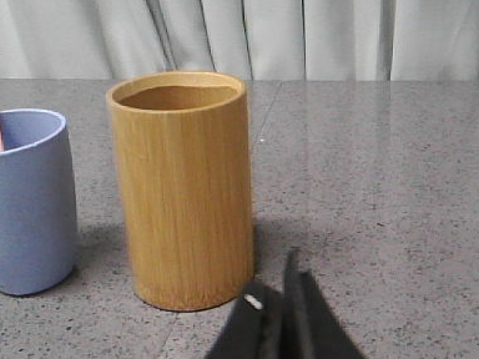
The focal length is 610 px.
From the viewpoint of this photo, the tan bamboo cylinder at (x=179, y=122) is 12.9 inches away.
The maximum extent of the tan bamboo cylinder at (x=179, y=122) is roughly 6.0 inches.
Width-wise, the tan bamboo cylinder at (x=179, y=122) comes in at 3.0 inches.
